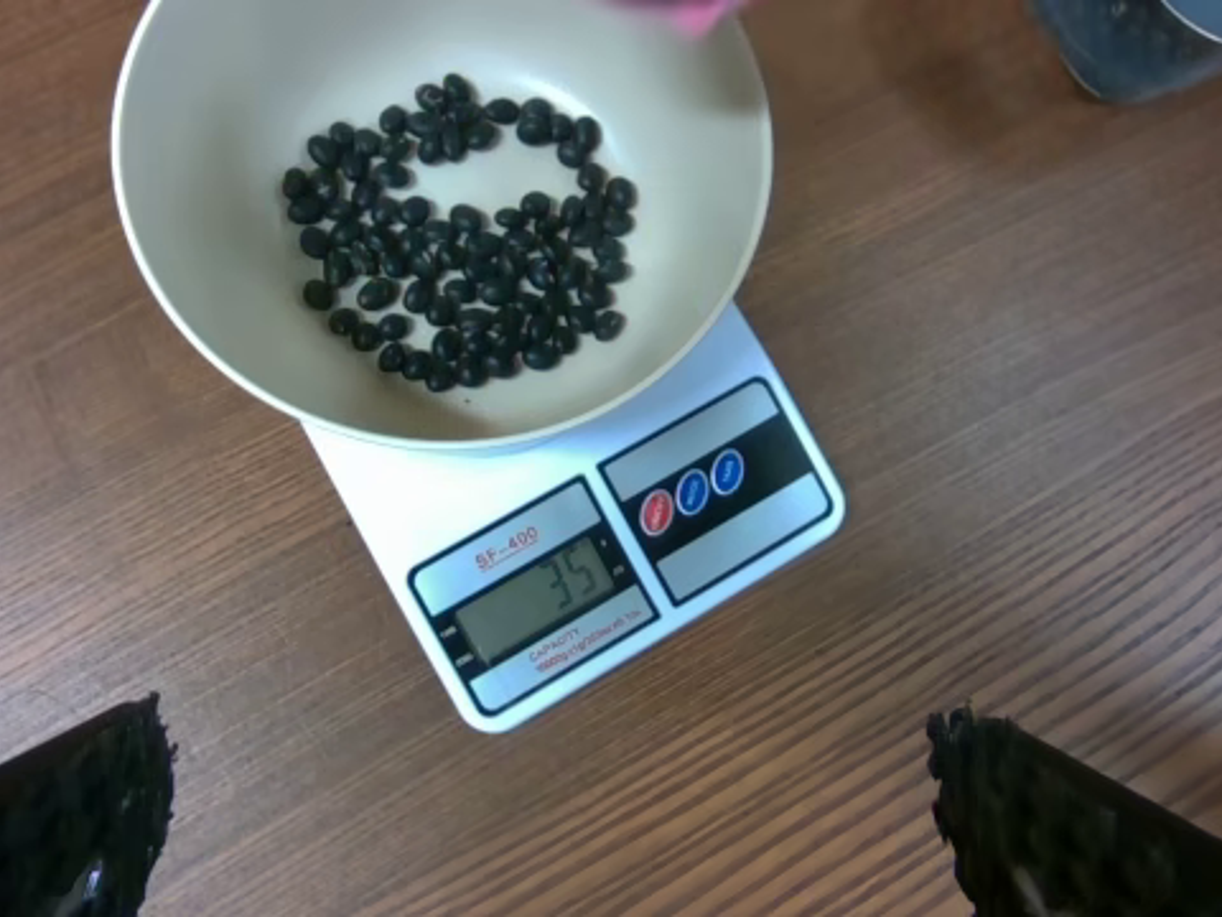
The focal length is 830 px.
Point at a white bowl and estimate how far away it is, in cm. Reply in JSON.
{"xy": [250, 72], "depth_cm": 24.7}
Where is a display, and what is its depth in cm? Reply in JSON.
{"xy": [551, 589], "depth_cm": 27.9}
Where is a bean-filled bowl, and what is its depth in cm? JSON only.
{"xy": [444, 187], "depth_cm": 27.6}
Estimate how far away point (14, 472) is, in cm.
28.8
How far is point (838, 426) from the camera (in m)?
0.315
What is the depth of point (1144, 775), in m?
0.302
